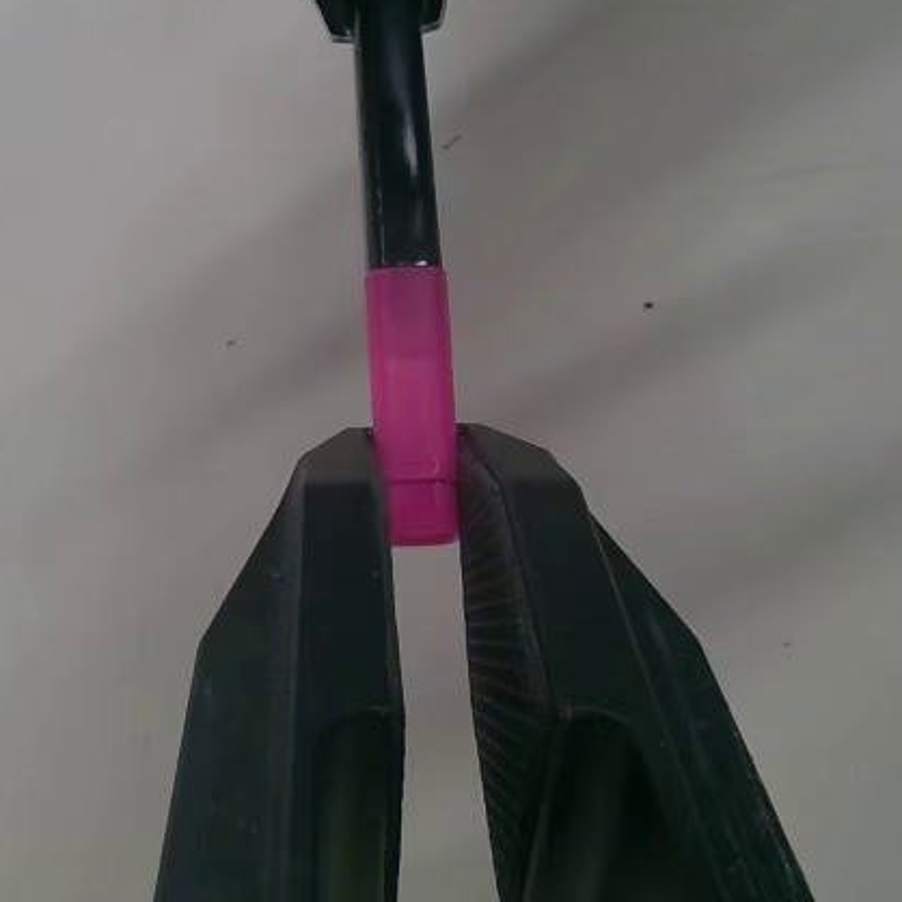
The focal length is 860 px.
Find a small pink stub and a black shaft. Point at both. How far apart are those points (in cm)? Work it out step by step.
Small pink stub: pixel (406, 298), depth: about 10.2 cm
Black shaft: pixel (391, 91), depth: about 10.9 cm
Difference in the image plane: about 2.7 cm
Depth difference = 10.9 - 10.2 = 0.7 cm
Straight-line distance = sqrt(difference in the image plane^2 + depth difference^2) = sqrt(2.7^2 + 0.7^2) = 2.8 cm
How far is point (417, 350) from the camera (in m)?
0.100
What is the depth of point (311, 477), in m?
0.082
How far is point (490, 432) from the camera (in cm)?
9.8
